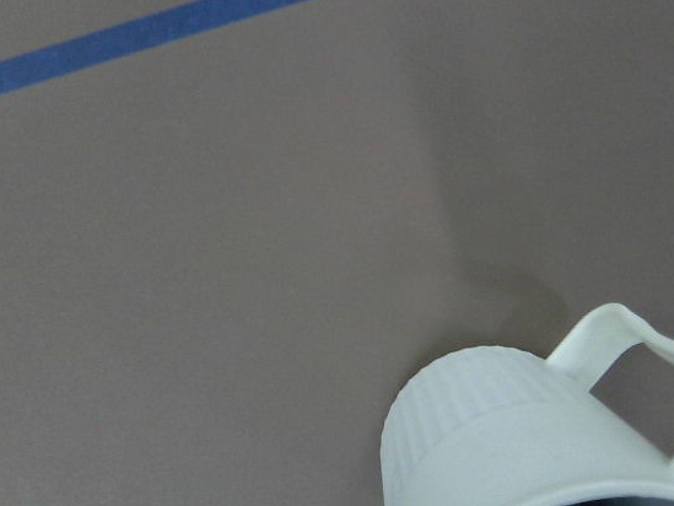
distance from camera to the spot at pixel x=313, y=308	203 mm
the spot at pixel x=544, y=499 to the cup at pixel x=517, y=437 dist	24 mm
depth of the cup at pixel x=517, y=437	141 mm
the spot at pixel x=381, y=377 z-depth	206 mm
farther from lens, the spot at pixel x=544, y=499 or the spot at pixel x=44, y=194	the spot at pixel x=44, y=194
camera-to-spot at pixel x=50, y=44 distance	191 mm
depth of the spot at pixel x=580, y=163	197 mm
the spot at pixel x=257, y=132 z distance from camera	195 mm
